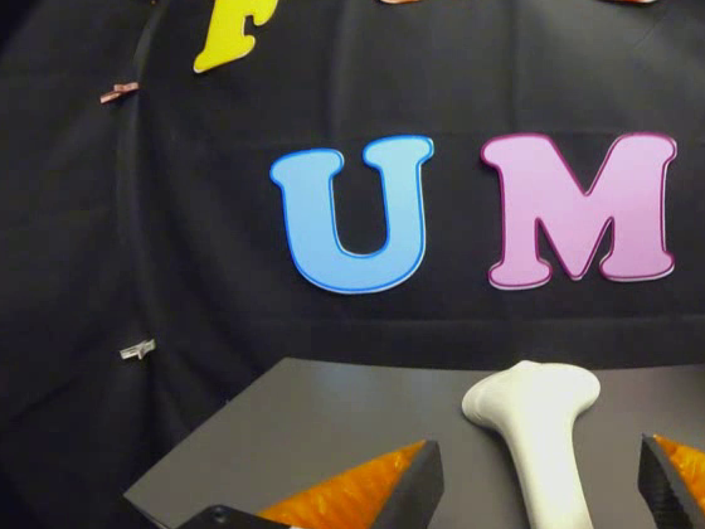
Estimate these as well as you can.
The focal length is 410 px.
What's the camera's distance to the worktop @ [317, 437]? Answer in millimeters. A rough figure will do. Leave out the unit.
354

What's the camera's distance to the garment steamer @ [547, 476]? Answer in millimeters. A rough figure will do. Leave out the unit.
179

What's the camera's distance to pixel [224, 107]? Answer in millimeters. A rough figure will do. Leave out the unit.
841

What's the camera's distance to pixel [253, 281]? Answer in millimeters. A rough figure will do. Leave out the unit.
908

